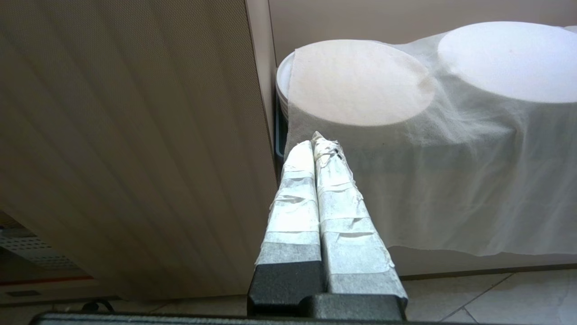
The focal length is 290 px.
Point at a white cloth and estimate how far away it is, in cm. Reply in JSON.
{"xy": [450, 180], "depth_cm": 41.8}
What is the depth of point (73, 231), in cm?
46.9
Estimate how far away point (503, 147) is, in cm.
39.2
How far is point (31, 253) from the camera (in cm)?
63.7
